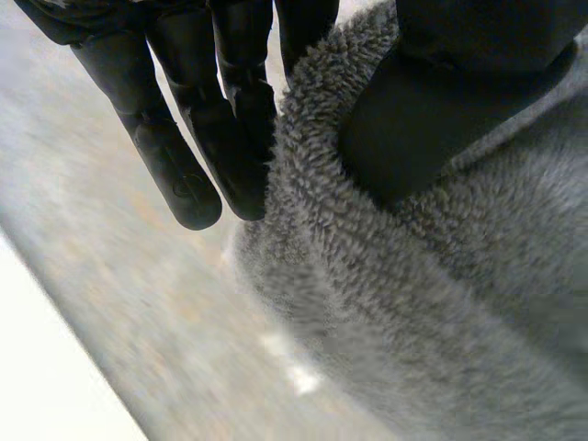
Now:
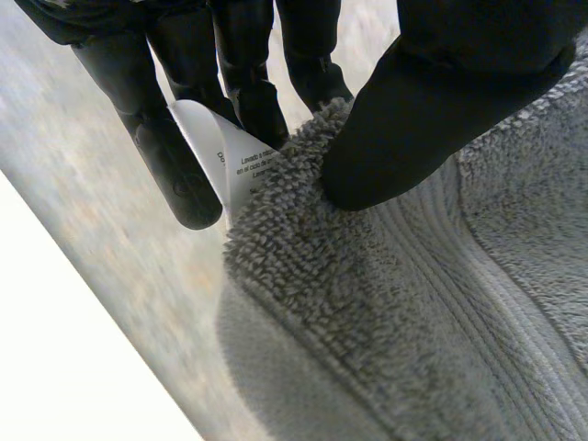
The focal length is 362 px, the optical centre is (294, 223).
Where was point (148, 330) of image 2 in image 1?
[133, 372]
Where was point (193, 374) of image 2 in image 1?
[183, 422]
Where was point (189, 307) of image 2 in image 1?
[176, 343]
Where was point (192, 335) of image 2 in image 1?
[180, 376]
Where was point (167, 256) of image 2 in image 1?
[151, 288]
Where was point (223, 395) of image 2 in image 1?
out of view
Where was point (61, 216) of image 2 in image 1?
[44, 252]
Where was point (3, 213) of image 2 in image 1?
out of view
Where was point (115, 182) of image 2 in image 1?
[96, 212]
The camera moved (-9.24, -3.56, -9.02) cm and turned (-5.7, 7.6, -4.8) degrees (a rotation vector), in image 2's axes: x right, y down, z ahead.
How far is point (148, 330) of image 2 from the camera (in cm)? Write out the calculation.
In image 1: (133, 372)
Lens distortion: small
Corrected for the turn = (133, 372) rotated by (5.7, -7.6, 4.8) degrees = (67, 324)
Shift in x = 67 − 148 = -81 px
Pixels from centre = 67 − 294 = -227 px
Depth = (focal length × move right − pixels from centre × move ahead) / shift = (362 × (-9.24) − (-227) × (-9.02)) / (-81) = (-3344.88 − 2047.54) / (-81) = -5392.42 / (-81) = 66.6 cm
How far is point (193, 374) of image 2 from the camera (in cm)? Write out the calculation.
In image 1: (183, 422)
Lens distortion: small
Corrected for the turn = (183, 422) rotated by (5.7, -7.6, 4.8) degrees = (120, 375)
Shift in x = 120 − 193 = -73 px
Pixels from centre = 120 − 294 = -174 px
Depth = (focal length × move right − pixels from centre × move ahead) / shift = (362 × (-9.24) − (-174) × (-9.02)) / (-73) = (-3344.88 − 1569.48) / (-73) = -4914.36 / (-73) = 67.3 cm
